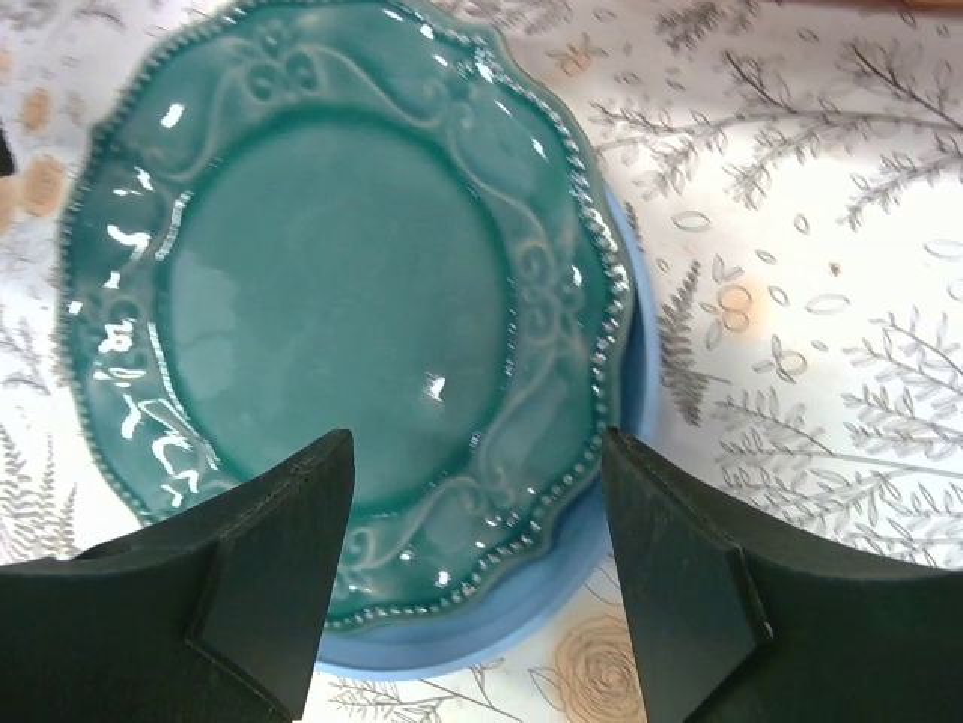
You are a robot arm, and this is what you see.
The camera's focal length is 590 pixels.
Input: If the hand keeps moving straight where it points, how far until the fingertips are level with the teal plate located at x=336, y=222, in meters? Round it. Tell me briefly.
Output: Approximately 0.08 m.
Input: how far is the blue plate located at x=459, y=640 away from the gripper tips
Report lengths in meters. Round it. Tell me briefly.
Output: It's 0.07 m.
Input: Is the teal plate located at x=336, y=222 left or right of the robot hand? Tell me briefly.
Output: Left!
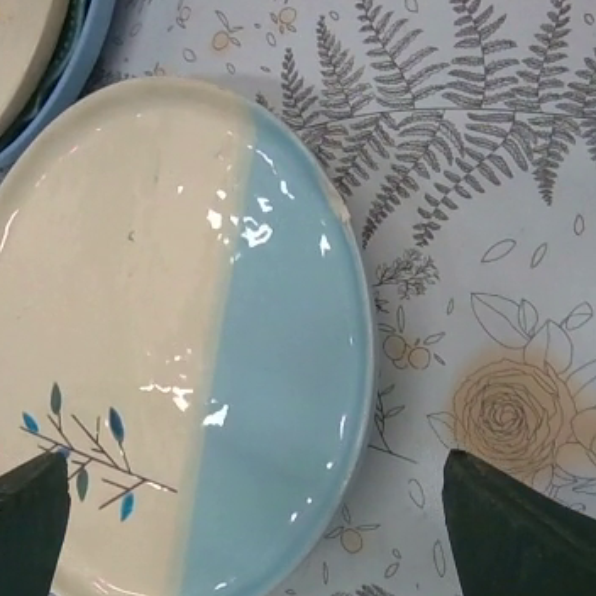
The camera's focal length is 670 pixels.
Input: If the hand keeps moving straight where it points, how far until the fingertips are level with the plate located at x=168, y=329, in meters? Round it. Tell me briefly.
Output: Approximately 0.09 m.
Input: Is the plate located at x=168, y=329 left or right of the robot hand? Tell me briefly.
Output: Left!
